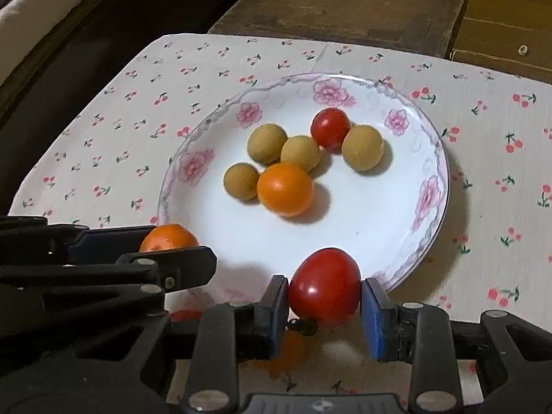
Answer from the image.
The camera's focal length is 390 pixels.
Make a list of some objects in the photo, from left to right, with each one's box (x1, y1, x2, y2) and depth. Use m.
- orange tomato: [140, 224, 198, 252], 0.181 m
- white floral plate: [158, 74, 450, 302], 0.236 m
- brown longan fruit: [223, 163, 259, 202], 0.253 m
- brown longan fruit: [247, 124, 287, 165], 0.262 m
- orange tomato: [257, 163, 314, 217], 0.233 m
- brown longan fruit: [280, 135, 321, 172], 0.253 m
- brown longan fruit: [342, 125, 384, 173], 0.245 m

